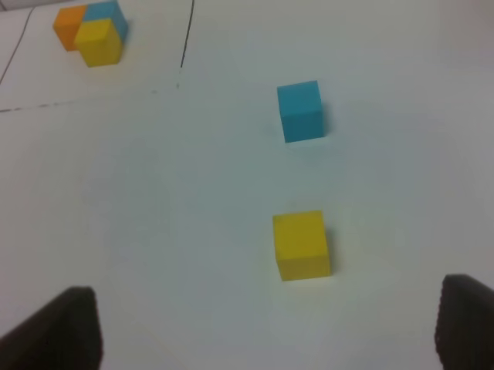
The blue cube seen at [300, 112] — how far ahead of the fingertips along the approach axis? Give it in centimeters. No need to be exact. Only counting the approach direction, the blue cube seen at [300, 112] is forward of the fingertip plane by 32 centimeters.
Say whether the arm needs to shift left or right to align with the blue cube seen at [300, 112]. The lateral correction needed for the blue cube seen at [300, 112] is to the right.
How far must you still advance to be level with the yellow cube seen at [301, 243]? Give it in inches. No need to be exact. The forward distance from the fingertips along the tool axis to the yellow cube seen at [301, 243] is 8 inches.
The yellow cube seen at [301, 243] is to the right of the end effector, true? Yes
